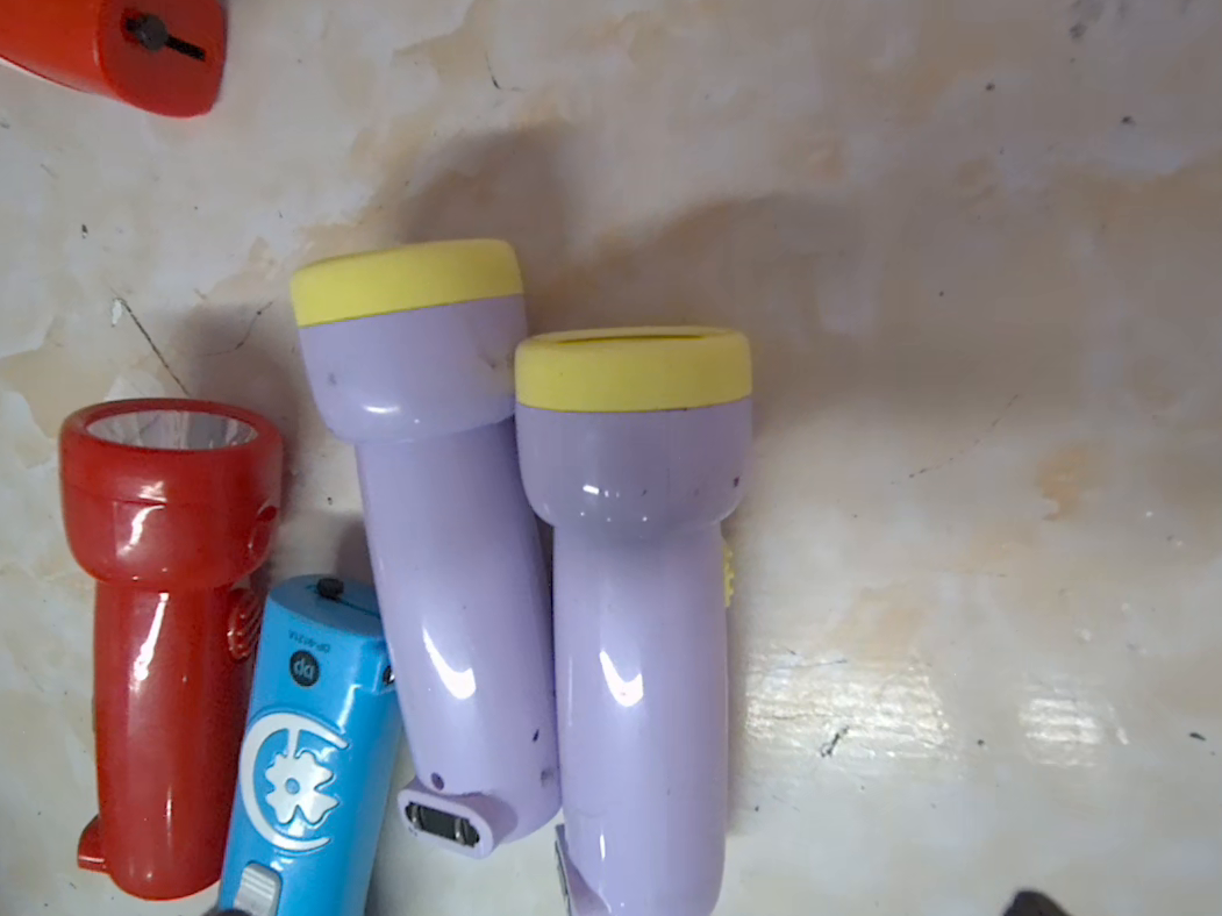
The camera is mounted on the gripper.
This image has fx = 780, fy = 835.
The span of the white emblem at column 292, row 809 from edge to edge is 22 mm.
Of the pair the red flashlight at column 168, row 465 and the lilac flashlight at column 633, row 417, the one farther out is the red flashlight.
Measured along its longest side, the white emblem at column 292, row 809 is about 32 mm.
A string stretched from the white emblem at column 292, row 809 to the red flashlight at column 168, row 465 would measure 79 mm.
